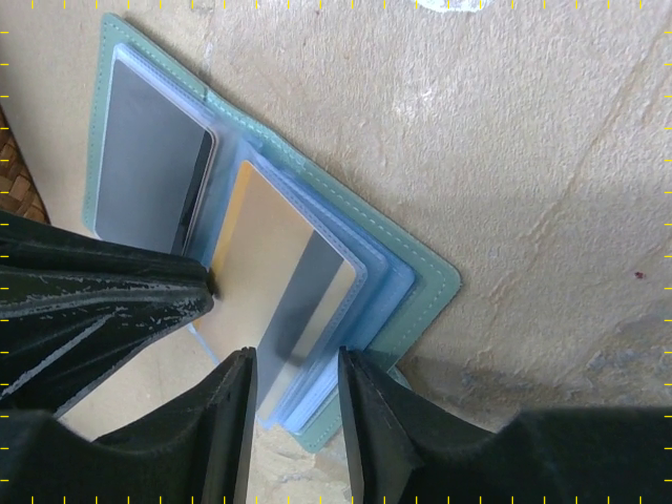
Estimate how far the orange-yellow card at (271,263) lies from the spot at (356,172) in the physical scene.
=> 4.2cm
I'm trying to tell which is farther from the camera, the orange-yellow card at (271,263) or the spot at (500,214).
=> The orange-yellow card at (271,263)
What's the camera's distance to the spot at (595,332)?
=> 11.6cm
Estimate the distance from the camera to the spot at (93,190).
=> 20.6cm
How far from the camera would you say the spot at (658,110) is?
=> 9.6cm
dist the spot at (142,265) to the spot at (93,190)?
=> 7.9cm
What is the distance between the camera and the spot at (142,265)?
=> 15.2cm
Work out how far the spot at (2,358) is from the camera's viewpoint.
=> 13.0cm
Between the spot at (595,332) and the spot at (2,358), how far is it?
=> 16.6cm
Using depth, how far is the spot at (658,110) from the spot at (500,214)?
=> 3.8cm
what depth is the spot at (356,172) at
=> 13.7cm
